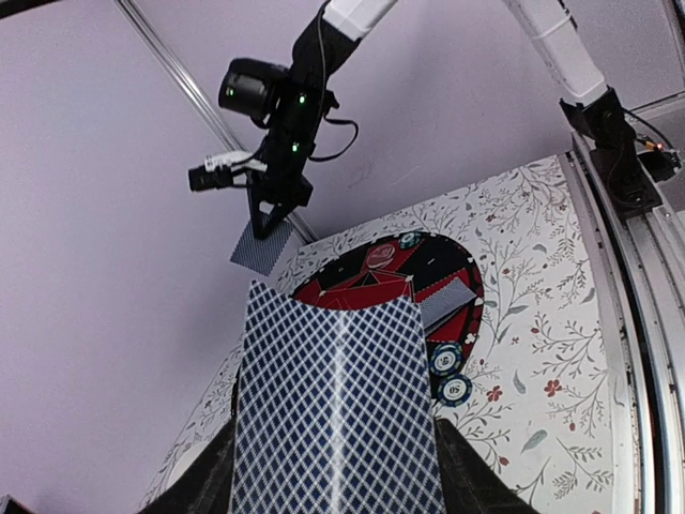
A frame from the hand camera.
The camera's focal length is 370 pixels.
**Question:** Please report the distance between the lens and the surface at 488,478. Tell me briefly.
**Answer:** The z-distance from the camera to the surface at 488,478 is 6.1 cm.

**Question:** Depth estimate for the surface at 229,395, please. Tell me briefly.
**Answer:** The camera sees the surface at 229,395 at a depth of 63.0 cm.

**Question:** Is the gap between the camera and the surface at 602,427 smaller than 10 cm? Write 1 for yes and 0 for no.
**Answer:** 0

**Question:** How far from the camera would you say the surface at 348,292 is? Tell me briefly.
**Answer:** Along the camera's viewing axis, the surface at 348,292 is 66.6 cm out.

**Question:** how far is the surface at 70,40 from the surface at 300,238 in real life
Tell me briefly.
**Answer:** Measured point to point, the surface at 300,238 and the surface at 70,40 are 81.0 cm apart.

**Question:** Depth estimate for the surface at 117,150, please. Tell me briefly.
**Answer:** The surface at 117,150 lies at roughly 66.0 cm from the camera.

